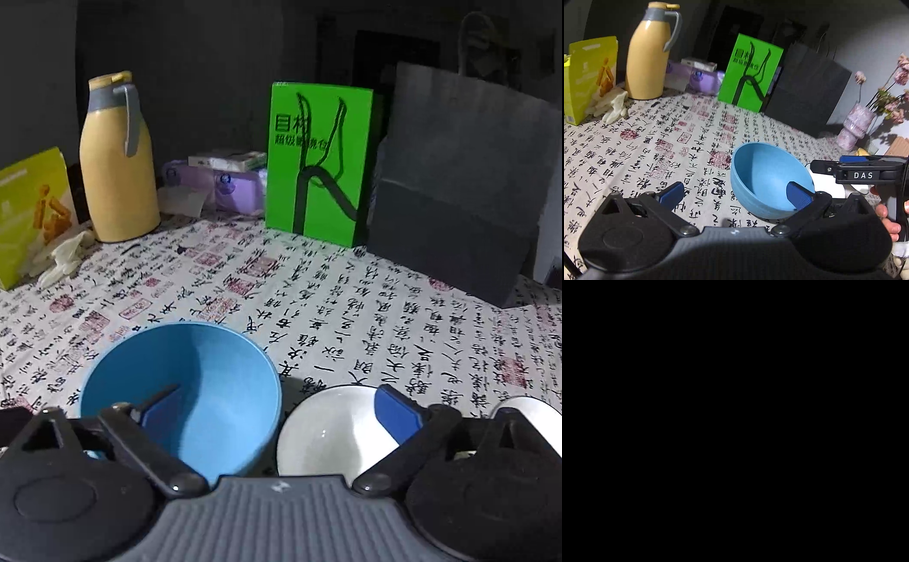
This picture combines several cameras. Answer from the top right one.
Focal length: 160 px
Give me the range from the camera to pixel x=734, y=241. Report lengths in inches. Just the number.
2.1

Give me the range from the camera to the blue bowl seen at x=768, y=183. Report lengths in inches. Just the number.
12.8

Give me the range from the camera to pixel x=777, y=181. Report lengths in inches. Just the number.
12.7

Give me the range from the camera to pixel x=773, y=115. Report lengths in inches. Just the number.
25.7

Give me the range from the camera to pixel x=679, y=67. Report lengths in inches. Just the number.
22.4

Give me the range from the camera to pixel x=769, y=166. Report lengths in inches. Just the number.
12.9

